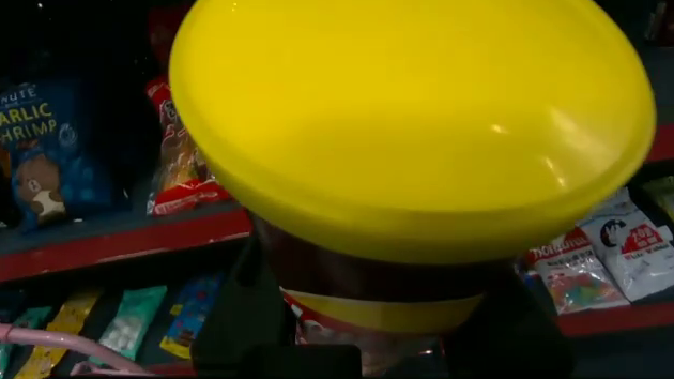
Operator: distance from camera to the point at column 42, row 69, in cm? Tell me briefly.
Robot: From the lens, the point at column 42, row 69 is about 62.0 cm away.
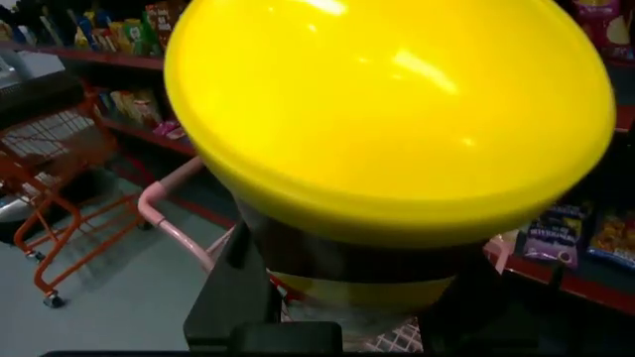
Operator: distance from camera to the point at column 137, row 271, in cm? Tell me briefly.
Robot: From the lens, the point at column 137, row 271 is about 170.7 cm away.
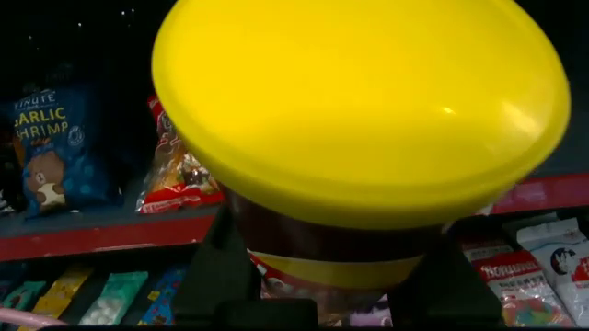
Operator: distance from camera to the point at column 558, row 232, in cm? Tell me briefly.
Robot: From the lens, the point at column 558, row 232 is about 70.5 cm away.
